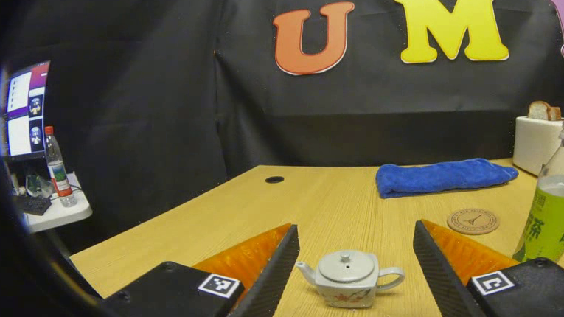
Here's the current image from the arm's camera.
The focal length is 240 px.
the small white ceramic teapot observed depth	169mm.
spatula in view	No.
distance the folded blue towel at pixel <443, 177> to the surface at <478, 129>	249mm.
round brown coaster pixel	<472, 220>
